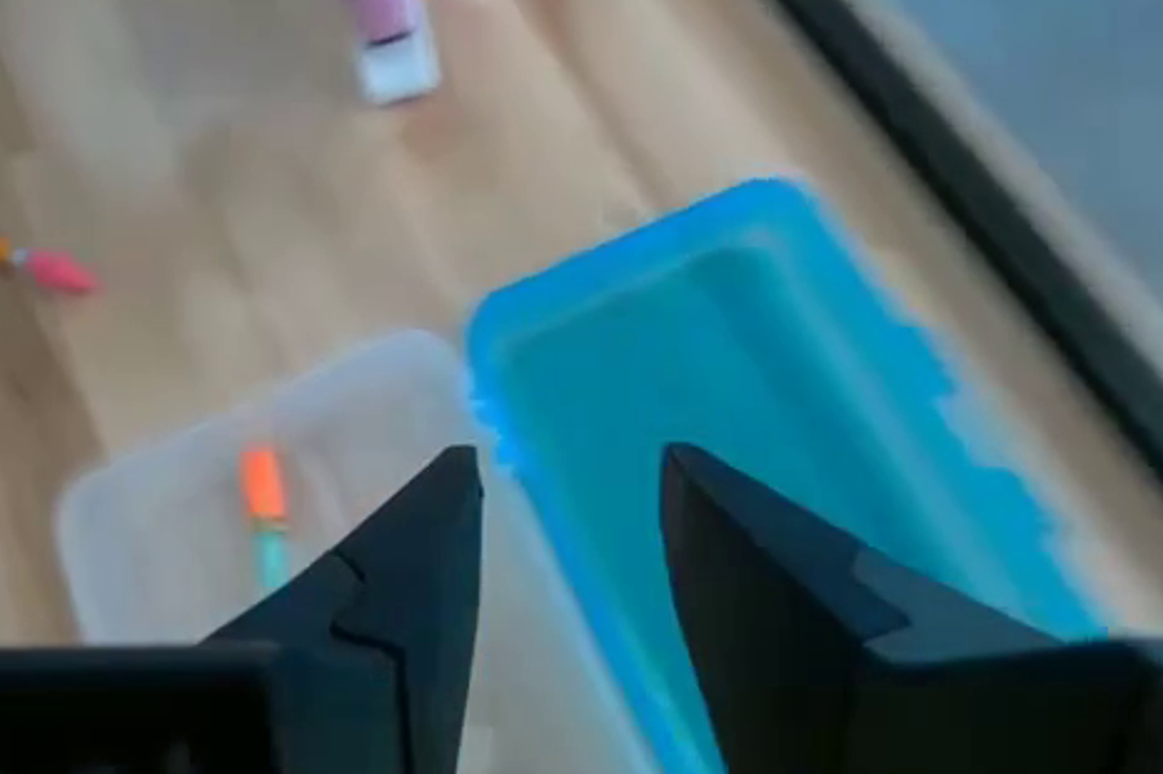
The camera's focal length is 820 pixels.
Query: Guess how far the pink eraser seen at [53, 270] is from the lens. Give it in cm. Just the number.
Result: 30.6
